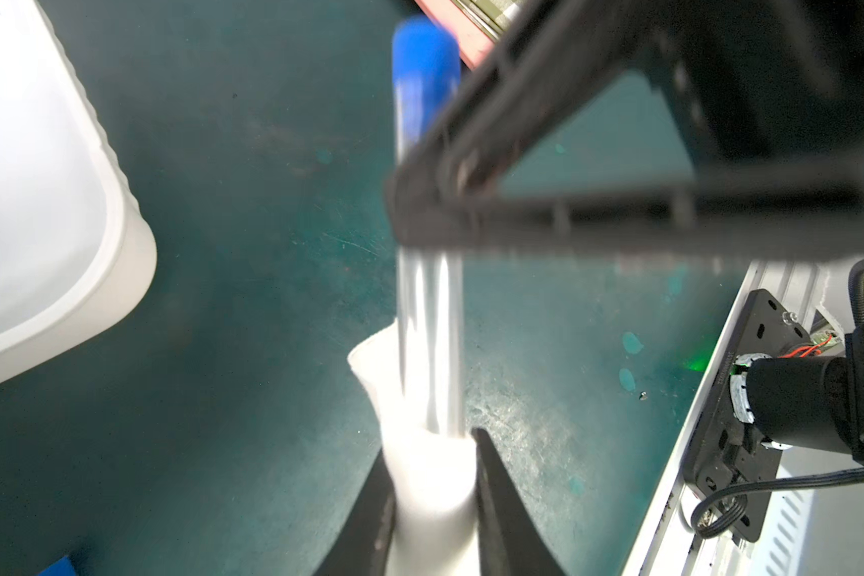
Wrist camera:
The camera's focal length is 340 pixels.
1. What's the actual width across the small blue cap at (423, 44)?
approximately 1.4 centimetres
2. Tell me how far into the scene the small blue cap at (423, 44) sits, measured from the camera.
approximately 7.1 centimetres
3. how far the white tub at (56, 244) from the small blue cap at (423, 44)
approximately 24.1 centimetres
